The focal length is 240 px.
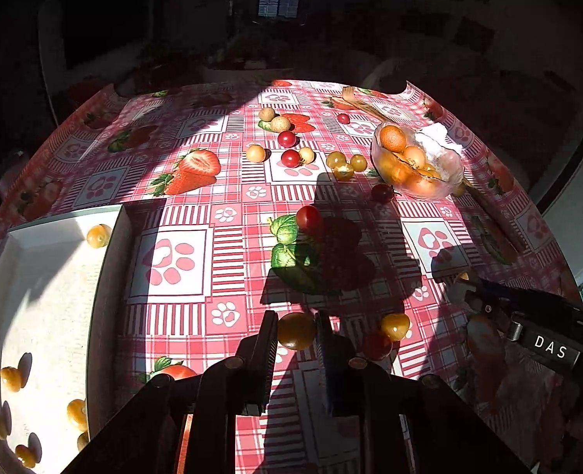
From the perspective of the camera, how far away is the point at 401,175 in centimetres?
22.9

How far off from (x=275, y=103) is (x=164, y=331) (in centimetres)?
41.2

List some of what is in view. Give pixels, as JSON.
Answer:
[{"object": "white rectangular tray", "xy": [41, 301]}]

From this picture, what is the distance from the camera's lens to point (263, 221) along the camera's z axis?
0.214m

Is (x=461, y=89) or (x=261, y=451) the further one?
(x=461, y=89)

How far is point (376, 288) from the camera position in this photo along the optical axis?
181mm

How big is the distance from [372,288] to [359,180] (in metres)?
0.139

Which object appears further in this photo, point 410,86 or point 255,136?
point 410,86

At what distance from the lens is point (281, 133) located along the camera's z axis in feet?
0.938

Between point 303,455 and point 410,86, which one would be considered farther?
point 410,86

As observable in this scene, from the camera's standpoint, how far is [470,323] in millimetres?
163

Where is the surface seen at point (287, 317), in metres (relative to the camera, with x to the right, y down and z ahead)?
(-0.002, 0.043, 0.123)

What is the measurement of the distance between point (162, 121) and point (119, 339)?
1.195 feet

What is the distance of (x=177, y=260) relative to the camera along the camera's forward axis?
17.9 cm

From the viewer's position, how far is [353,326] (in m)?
0.160

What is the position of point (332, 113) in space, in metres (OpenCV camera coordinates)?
(0.073, -0.228, 0.396)

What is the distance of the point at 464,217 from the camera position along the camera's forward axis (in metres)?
0.255

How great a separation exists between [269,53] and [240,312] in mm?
1980
